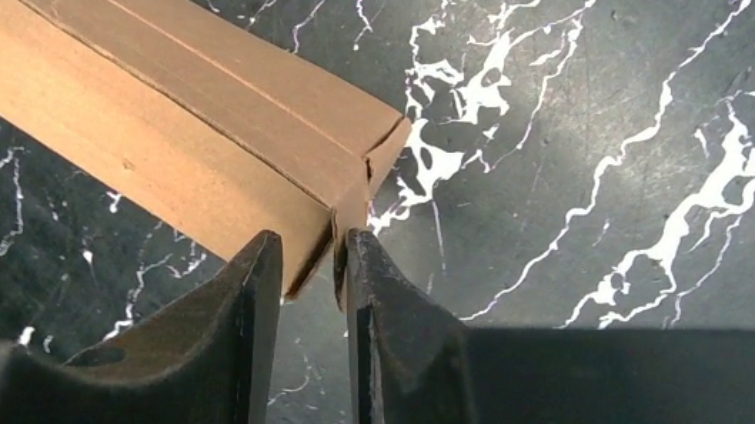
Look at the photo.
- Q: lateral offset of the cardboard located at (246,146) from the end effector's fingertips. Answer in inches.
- Roughly 0.6 in left.
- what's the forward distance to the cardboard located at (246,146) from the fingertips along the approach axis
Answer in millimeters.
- Roughly 24 mm ahead of the tips.
